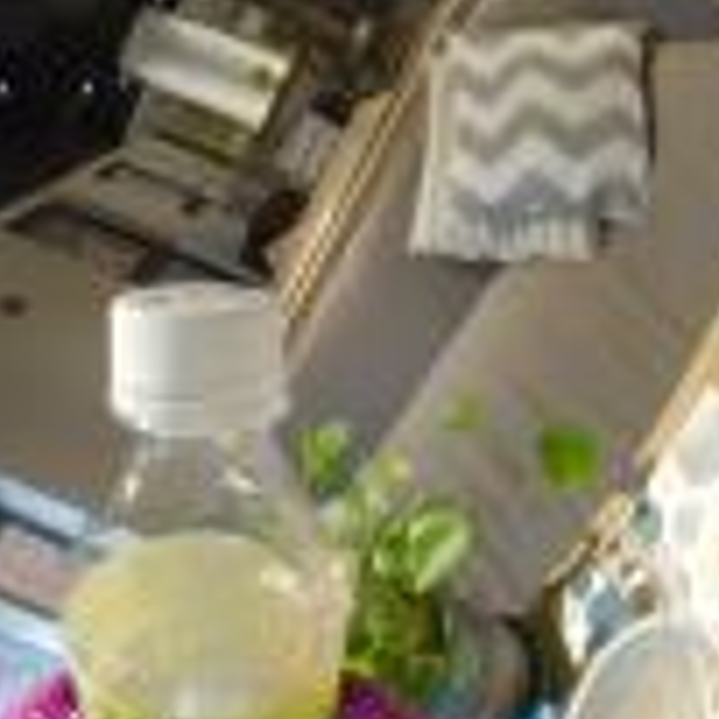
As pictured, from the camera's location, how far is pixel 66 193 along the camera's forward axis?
4200 mm

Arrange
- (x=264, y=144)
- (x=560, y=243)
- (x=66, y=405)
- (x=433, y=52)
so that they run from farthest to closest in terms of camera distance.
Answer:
1. (x=264, y=144)
2. (x=66, y=405)
3. (x=433, y=52)
4. (x=560, y=243)

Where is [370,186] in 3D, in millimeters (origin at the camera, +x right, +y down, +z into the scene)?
(35, -368, 1286)

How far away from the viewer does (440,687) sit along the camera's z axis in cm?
34.1

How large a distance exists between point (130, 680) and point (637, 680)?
0.816 ft

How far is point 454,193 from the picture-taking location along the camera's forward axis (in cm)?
111.4

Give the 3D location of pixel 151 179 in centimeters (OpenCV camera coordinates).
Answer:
(-188.6, -175.2, 545.5)

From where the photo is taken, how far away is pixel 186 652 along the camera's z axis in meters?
0.078

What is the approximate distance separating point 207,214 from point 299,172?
1.836 m

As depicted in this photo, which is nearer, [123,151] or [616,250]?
[616,250]

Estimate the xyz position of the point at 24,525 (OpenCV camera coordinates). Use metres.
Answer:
(-0.977, 0.485, 1.580)

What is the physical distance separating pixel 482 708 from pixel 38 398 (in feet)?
6.657

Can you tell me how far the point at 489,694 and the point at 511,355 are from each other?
783 millimetres

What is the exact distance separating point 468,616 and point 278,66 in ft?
15.705

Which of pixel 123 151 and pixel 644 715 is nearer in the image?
pixel 644 715

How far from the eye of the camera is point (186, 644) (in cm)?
7.9

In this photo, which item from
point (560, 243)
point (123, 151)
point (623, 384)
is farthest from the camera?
point (123, 151)

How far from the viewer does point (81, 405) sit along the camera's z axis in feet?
6.812

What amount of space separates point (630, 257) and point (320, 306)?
68.2cm

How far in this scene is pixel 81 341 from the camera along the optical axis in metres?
2.469

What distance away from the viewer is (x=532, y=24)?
1.064 metres

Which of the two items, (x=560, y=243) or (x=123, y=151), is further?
(x=123, y=151)

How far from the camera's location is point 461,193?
3.620 ft
